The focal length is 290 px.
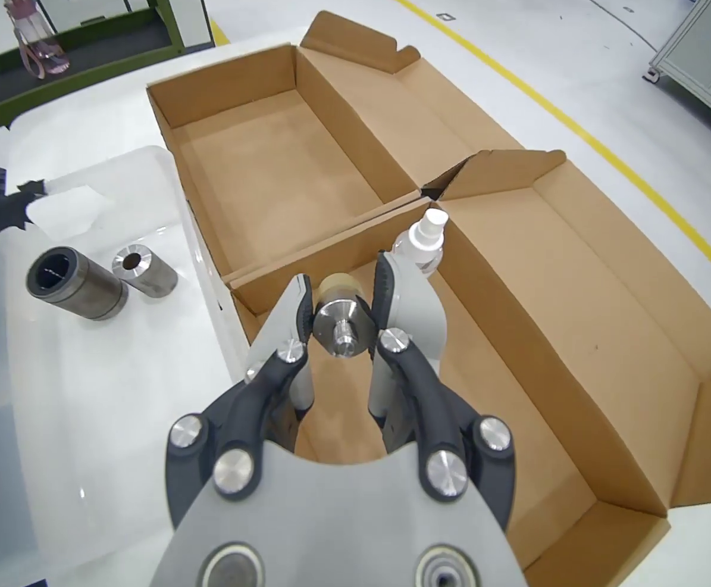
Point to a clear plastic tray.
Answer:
[102,353]

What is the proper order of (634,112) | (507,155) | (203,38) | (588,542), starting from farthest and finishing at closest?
1. (634,112)
2. (203,38)
3. (507,155)
4. (588,542)

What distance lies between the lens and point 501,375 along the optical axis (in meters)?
0.289

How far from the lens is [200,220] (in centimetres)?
27.2

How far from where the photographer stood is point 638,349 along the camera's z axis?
286 millimetres

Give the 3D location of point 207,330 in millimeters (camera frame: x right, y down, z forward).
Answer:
(-155, 39, 292)

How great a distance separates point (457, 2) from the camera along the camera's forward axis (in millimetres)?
2027

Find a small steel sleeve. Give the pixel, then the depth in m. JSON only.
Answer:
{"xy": [146, 268], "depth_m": 0.260}

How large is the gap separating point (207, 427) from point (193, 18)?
84.85 inches

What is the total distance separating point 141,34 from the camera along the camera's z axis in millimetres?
806

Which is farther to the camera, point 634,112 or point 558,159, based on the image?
point 634,112

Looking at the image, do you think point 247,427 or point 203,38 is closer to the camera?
point 247,427

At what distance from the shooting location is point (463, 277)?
29.6cm

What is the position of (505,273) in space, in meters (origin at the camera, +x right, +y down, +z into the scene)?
(0.135, -0.018, 0.258)

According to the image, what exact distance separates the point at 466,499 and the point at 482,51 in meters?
2.457

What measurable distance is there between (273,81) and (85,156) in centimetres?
29.6

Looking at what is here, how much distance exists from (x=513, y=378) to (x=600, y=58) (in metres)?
3.017

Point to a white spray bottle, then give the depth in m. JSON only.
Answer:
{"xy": [423, 243], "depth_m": 0.201}

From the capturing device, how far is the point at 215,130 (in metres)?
0.393

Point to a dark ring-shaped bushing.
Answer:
(75, 283)

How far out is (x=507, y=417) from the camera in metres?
0.275

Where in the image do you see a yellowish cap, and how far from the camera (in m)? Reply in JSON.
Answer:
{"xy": [338, 314], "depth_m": 0.106}
